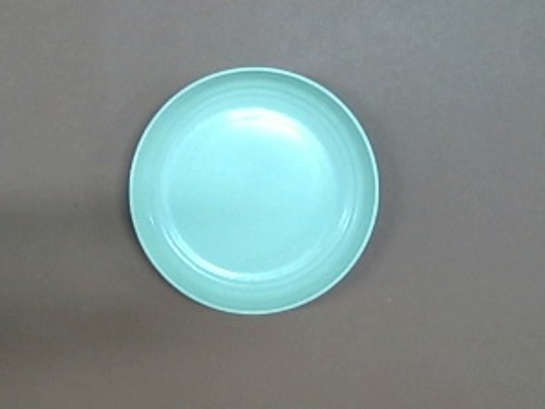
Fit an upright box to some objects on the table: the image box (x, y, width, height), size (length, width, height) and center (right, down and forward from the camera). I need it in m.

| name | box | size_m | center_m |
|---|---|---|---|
| light blue plate | [130, 68, 249, 246] | [0.195, 0.193, 0.020] | [-0.016, -0.009, 0.579] |

